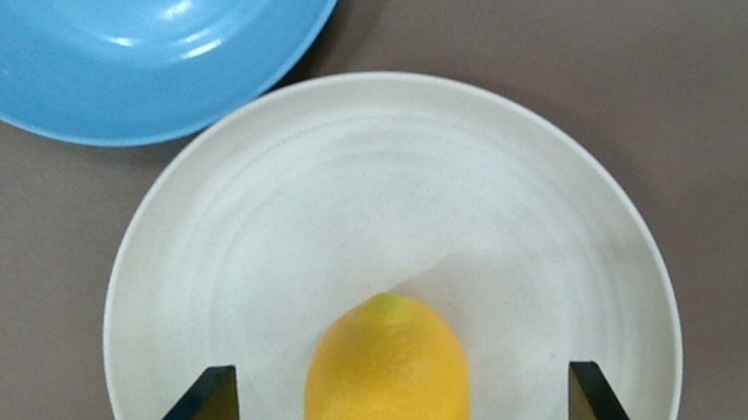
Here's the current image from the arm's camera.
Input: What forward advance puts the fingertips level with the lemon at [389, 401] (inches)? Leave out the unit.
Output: 0.8
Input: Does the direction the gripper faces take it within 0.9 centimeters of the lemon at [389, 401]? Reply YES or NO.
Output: NO
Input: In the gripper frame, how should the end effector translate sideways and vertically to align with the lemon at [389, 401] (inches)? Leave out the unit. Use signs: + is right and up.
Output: (-0.2, -0.8)
